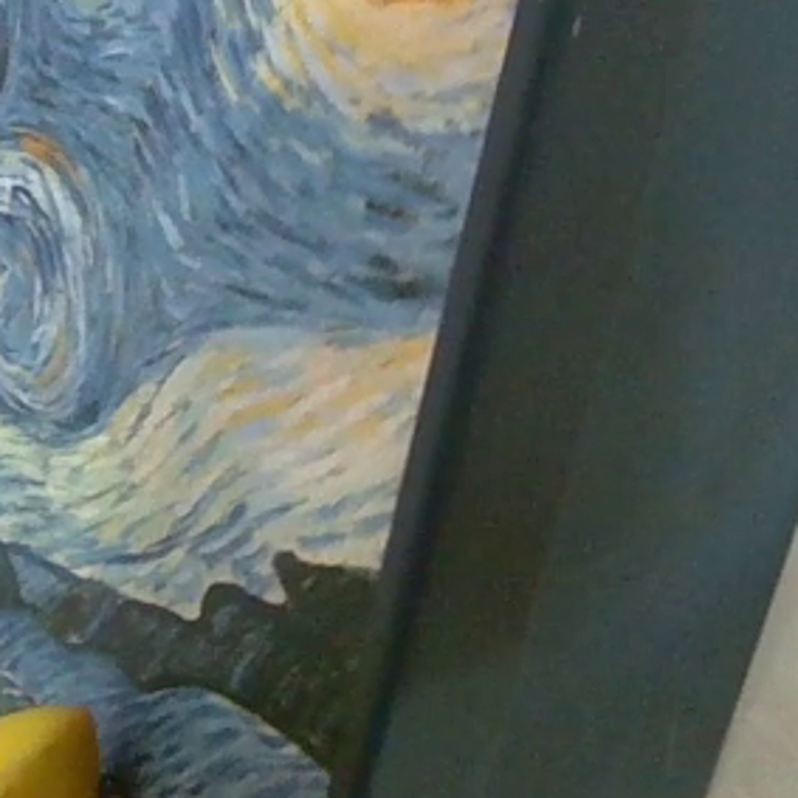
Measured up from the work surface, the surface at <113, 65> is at 2.9 in.
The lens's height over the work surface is 5.0 in.
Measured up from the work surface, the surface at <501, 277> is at 2.9 in.
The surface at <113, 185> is 2.9 in above the work surface.
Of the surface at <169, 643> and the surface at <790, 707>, the surface at <169, 643> is higher.
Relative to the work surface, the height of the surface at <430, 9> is 2.9 in.
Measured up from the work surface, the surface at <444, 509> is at 2.9 in.
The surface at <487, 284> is 2.9 in above the work surface.
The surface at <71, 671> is 2.9 in above the work surface.
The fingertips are 2.1 in off the work surface.
